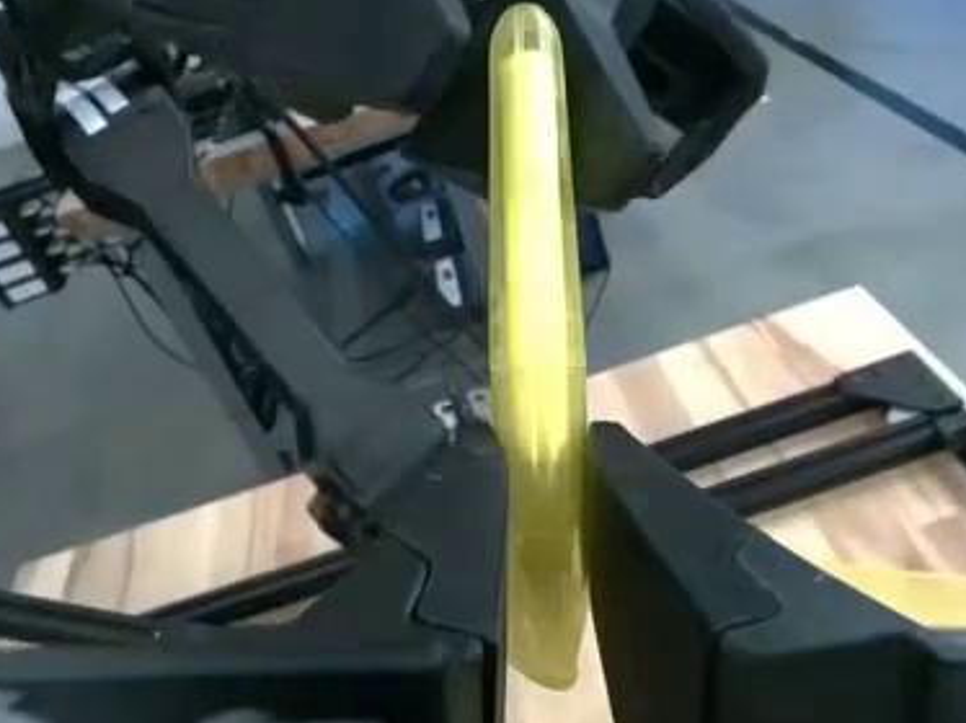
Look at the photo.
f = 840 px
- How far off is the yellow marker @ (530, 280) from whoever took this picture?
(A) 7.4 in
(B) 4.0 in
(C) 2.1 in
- B
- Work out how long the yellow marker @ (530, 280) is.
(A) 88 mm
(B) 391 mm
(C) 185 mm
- A
